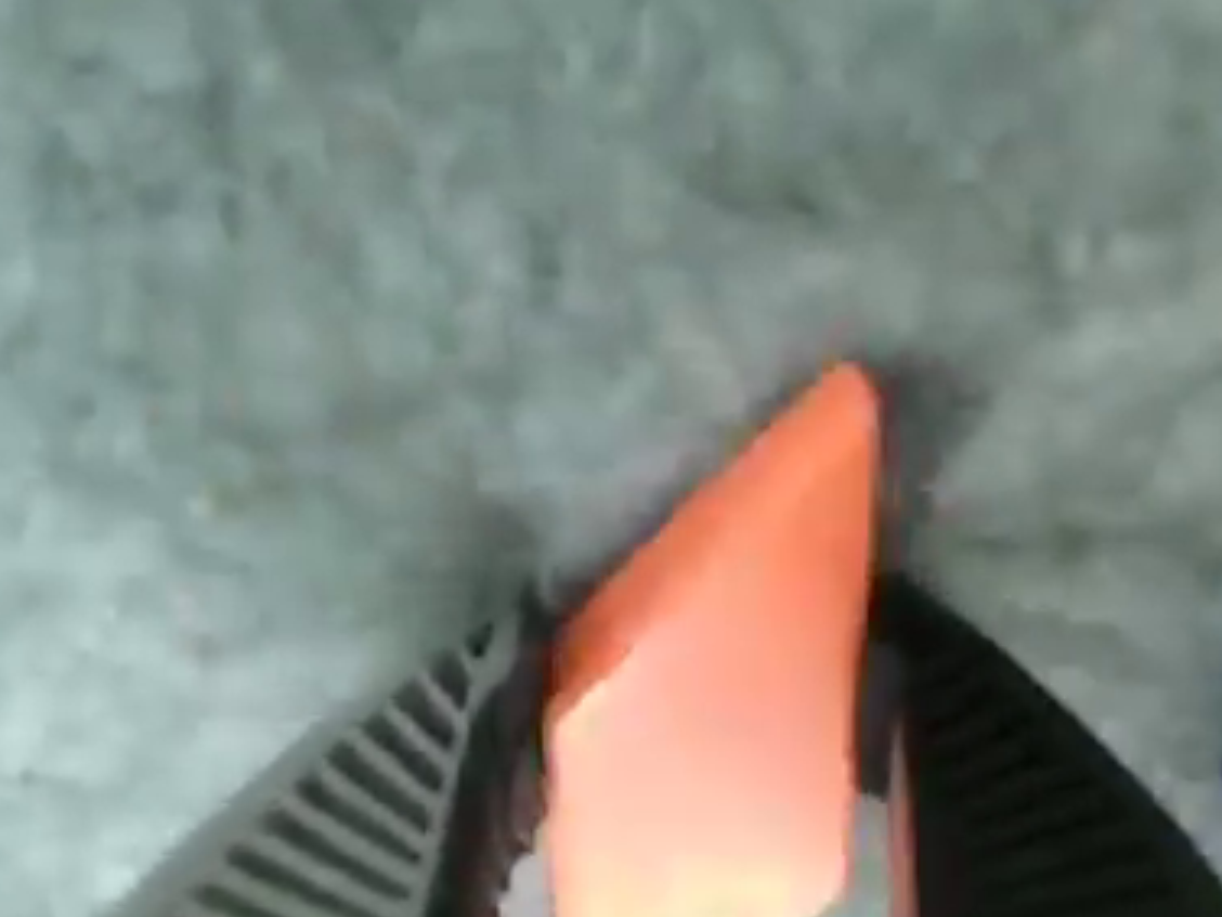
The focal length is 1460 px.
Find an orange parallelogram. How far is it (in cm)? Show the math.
Location: (697, 730)
Endpoints: (546, 718), (848, 741)
Size in pixels = sqrt((848 - 546)^2 + (741 - 718)^2) = 303 px
Real size ≈ 2.4 cm
Distance = focal length * real size / size in pixels = 1460 * 2.4 / 303 = 11.6 cm
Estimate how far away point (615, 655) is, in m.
0.106
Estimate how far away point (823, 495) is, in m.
0.103
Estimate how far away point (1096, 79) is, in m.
0.098
